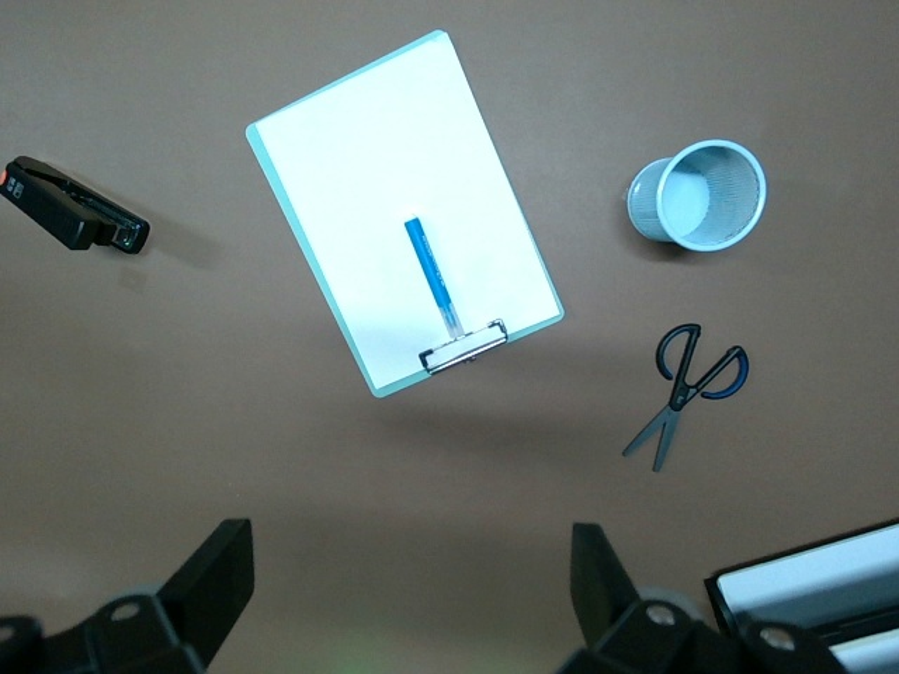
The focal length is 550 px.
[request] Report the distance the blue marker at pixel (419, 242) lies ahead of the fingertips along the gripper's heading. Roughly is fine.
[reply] Along the gripper's pointing direction, the blue marker at pixel (419, 242) lies ahead of the fingertips by 40cm.
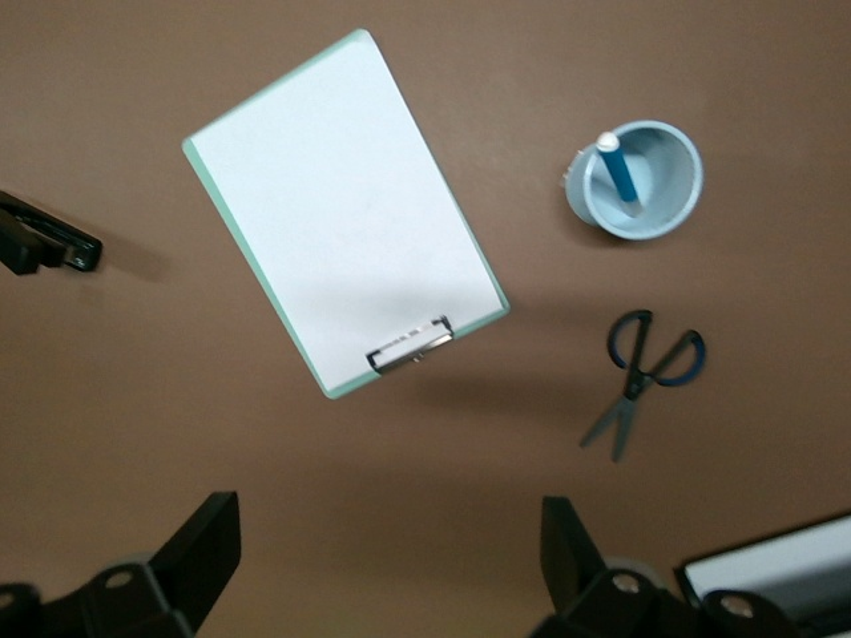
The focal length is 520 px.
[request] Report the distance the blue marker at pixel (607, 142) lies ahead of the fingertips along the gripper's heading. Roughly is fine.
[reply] Along the gripper's pointing direction, the blue marker at pixel (607, 142) lies ahead of the fingertips by 23cm.
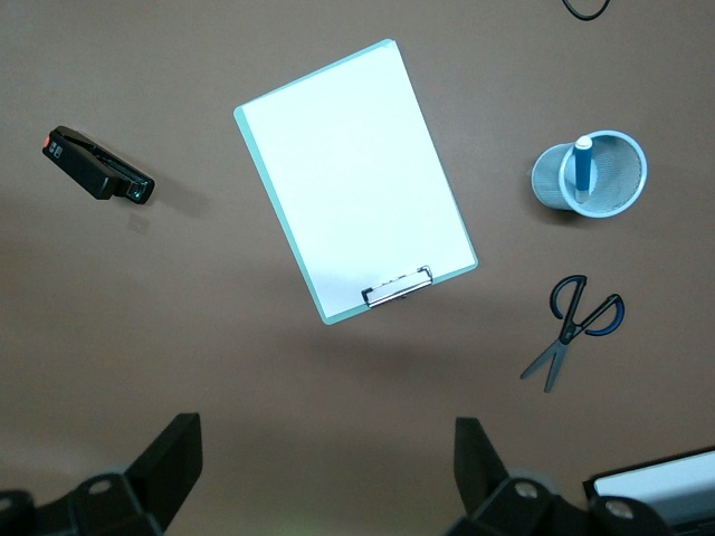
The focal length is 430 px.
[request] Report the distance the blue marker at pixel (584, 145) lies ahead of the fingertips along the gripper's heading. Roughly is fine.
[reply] Along the gripper's pointing direction, the blue marker at pixel (584, 145) lies ahead of the fingertips by 28cm.
